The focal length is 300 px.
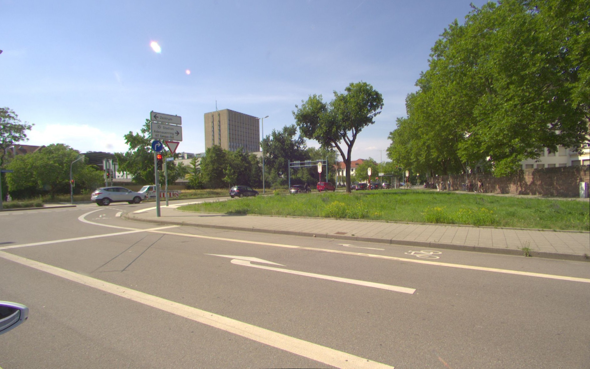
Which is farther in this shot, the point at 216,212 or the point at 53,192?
the point at 53,192

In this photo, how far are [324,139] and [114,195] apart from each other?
20.0 meters

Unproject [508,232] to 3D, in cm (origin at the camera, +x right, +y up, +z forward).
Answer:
(629, -121, 889)

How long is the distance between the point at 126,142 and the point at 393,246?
58.9m

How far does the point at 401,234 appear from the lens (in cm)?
917

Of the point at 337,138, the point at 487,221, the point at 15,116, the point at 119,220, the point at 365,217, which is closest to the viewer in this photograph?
the point at 487,221

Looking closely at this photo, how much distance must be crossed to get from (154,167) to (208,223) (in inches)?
1868

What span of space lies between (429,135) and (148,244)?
38.2m

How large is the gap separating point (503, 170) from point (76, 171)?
5259cm

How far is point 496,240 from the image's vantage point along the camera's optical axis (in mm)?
7934

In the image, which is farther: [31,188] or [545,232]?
[31,188]

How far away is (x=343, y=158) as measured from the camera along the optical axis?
3008 centimetres

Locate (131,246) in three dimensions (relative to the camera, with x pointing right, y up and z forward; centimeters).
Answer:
(-443, -147, 816)

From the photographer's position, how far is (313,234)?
9.68 meters

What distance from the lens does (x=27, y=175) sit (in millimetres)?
40924

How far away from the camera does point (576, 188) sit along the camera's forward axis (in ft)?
76.0

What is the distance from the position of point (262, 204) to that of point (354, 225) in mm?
8663

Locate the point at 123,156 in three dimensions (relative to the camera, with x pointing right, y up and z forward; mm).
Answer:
(-31199, 5802, 54913)

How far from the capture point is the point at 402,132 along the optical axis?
1995 inches

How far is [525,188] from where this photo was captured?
2845 cm

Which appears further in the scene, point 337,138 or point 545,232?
point 337,138

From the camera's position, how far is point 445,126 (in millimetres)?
33637

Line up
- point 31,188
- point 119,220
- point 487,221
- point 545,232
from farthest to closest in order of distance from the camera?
point 31,188
point 119,220
point 487,221
point 545,232
